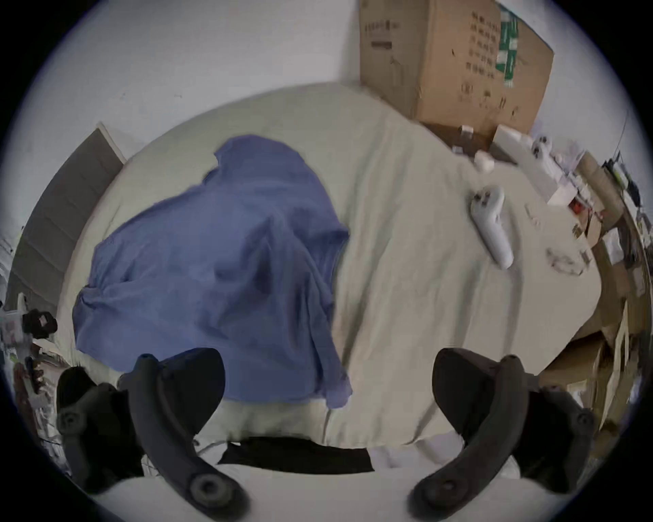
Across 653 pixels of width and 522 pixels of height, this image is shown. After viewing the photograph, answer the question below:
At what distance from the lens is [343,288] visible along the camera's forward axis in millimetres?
201

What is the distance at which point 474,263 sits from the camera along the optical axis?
203 mm

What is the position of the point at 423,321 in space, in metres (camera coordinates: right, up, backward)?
(0.102, -0.063, -0.179)

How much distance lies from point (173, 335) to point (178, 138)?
2.547ft

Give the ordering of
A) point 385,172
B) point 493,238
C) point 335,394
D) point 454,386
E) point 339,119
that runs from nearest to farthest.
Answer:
1. point 454,386
2. point 335,394
3. point 493,238
4. point 385,172
5. point 339,119

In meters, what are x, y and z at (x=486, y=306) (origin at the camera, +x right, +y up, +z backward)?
(0.193, -0.055, -0.176)

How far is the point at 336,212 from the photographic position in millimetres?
248

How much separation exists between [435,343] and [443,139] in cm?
45.1

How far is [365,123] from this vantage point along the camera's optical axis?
1.237 feet

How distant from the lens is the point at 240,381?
0.160m

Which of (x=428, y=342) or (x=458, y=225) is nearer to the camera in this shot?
(x=428, y=342)

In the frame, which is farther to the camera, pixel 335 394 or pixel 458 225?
pixel 458 225

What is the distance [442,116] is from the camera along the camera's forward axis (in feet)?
1.223

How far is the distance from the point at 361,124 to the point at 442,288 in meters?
0.400

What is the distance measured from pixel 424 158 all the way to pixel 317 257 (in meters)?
0.288

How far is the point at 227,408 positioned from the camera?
5.74 inches

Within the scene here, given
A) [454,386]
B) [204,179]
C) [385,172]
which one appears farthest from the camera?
[204,179]

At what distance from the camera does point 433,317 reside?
0.588 feet

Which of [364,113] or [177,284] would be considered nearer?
[177,284]

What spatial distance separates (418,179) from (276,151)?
260mm

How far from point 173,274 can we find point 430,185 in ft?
1.374

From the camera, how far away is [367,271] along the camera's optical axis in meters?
0.209

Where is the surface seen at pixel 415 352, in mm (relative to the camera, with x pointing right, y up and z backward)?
(89, -91, -166)
